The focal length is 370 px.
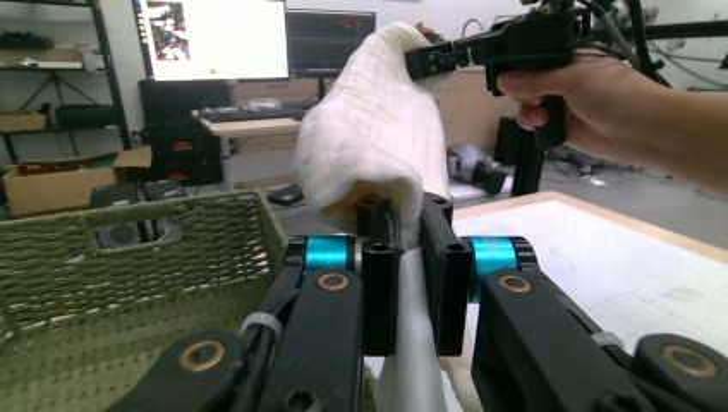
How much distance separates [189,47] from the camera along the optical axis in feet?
5.05

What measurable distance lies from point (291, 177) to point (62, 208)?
1.38 meters

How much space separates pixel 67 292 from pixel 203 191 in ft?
8.06

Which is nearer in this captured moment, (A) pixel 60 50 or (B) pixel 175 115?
(A) pixel 60 50

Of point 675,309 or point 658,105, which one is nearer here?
point 658,105

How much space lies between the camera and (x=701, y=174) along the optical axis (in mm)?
254

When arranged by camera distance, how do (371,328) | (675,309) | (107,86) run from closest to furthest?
1. (371,328)
2. (675,309)
3. (107,86)

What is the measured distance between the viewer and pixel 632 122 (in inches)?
10.34

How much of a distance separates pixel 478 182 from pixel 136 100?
2.53 m

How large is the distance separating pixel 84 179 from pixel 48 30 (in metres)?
1.05

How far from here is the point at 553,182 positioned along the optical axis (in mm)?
2932

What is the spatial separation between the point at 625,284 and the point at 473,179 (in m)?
2.26

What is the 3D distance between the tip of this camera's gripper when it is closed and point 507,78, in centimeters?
23.5

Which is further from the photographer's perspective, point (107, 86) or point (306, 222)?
point (107, 86)

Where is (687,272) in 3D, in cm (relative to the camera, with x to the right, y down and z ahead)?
(43.6, 9.1, 49.4)

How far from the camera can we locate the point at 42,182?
2.06m

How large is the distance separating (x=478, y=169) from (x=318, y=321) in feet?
8.92

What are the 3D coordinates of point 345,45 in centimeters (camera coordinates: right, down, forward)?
(-8.3, -79.9, 186.2)

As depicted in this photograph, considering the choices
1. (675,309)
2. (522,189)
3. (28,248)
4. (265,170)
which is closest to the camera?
(28,248)

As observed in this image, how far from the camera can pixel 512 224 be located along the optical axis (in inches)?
25.14

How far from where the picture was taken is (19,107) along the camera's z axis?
2.52 meters

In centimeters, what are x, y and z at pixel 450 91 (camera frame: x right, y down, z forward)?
(74.9, -95.9, 315.8)

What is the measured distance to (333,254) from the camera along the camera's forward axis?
8.3 centimetres

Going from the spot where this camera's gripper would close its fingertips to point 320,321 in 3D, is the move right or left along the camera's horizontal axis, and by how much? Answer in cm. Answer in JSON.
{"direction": "left", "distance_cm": 1.8}

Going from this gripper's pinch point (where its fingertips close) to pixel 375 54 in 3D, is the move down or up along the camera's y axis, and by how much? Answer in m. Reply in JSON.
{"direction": "up", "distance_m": 0.124}

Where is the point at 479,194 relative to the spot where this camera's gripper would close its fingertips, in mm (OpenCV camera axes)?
(792, -73, 2432)

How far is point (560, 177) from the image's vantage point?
3056mm
